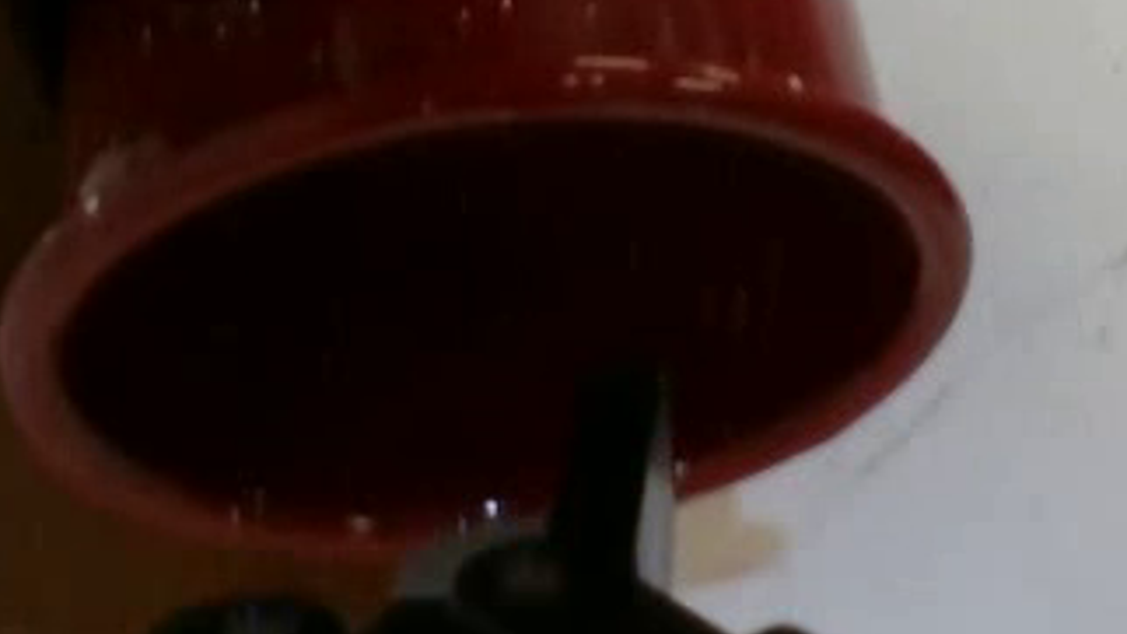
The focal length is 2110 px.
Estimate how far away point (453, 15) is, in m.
0.190
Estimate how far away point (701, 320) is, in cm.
26.7
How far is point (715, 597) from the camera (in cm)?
29.7
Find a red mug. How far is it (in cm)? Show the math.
Pixel: (474, 96)
Edges: (71, 159), (870, 102)
Size in the image = sqrt((870 - 71)^2 + (159 - 102)^2) = 801 px
True size: about 7.6 cm
Distance from the camera = focal length * true size / size in the image = 2110 * 7.6 / 801 = 20.0 cm
